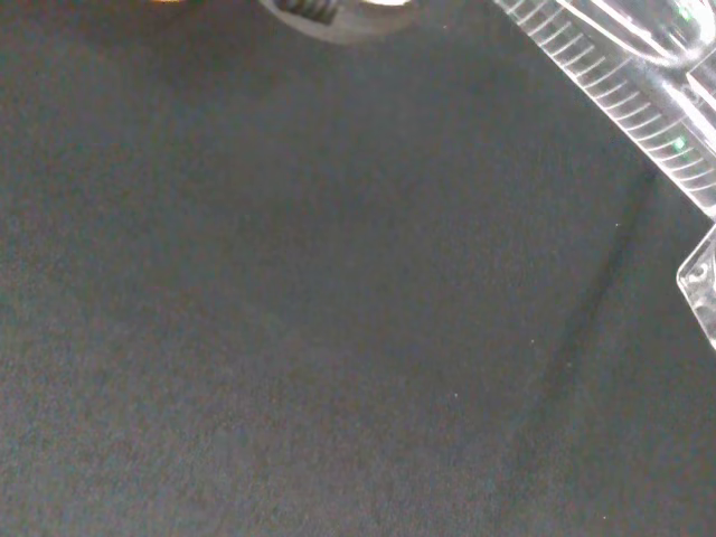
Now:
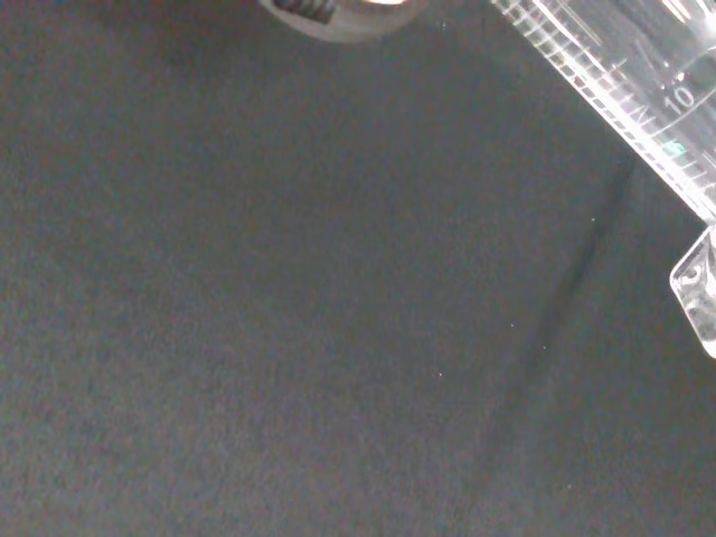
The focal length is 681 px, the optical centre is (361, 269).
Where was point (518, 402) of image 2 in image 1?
[543, 423]
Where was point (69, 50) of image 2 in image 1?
[63, 72]
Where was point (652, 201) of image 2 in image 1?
[682, 203]
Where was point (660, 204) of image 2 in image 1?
[691, 205]
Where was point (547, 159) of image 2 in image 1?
[562, 162]
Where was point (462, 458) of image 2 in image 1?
[483, 485]
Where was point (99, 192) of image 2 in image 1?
[93, 213]
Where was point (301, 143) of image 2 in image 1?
[299, 155]
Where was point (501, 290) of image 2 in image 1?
[519, 302]
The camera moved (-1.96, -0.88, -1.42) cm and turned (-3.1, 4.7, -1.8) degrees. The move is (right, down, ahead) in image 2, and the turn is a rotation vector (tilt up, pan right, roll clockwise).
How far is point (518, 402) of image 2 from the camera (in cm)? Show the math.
In image 1: (543, 423)
Lens distortion: small
With the camera's turn undone = (543, 423) rotated by (3.1, -4.7, 1.8) degrees = (479, 387)
Disparity in x = 479 - 518 = -39 px
Pixels from centre = 479 - 361 = 118 px
Depth = (focal length × move right - pixels from centre × move ahead) / disparity = (681 × (-1.96) - 118 × (-1.42)) / (-39) = (-1334.76 - (-167.56)) / (-39) = -1167.2 / (-39) = 29.9 cm
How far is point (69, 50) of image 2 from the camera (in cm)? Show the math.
In image 1: (63, 72)
Lens distortion: small
With the camera's turn undone = (63, 72) rotated by (3.1, -4.7, 1.8) degrees = (-5, 12)
Disparity in x = -5 - 69 = -74 px
Pixels from centre = -5 - 361 = -366 px
Depth = (focal length × move right - pixels from centre × move ahead) / disparity = (681 × (-1.96) - (-366) × (-1.42)) / (-74) = (-1334.76 - 519.72) / (-74) = -1854.48 / (-74) = 25.1 cm
